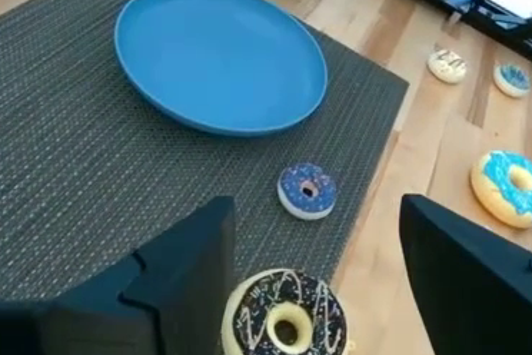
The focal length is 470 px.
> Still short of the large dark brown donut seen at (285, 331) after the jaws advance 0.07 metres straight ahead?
yes
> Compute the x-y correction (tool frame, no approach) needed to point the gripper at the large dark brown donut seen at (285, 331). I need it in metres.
0.007 metres left / 0.162 metres down
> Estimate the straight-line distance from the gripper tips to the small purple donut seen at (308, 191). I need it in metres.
0.279 metres
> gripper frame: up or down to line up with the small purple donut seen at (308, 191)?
down
